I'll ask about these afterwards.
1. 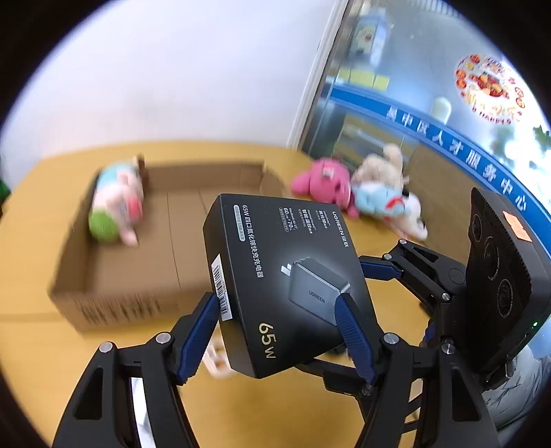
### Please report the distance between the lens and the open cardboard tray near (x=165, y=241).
343 mm.

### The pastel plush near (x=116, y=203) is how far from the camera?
266 mm.

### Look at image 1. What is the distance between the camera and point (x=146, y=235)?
337 mm.

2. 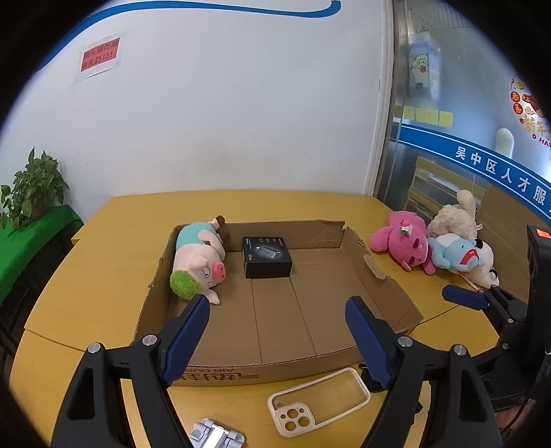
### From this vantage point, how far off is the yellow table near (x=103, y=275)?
382 mm.

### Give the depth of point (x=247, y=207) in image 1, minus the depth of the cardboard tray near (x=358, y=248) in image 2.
-373 mm.

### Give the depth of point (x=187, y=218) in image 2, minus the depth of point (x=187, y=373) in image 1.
601 mm.

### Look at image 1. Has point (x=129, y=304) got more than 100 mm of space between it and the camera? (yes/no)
Yes.

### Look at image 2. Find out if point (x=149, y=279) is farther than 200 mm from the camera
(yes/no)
Yes.

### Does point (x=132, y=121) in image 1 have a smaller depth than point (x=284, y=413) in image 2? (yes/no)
No.

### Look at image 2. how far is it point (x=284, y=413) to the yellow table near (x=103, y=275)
487 mm.

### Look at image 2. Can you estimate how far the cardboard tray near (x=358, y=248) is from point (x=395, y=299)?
169 mm.

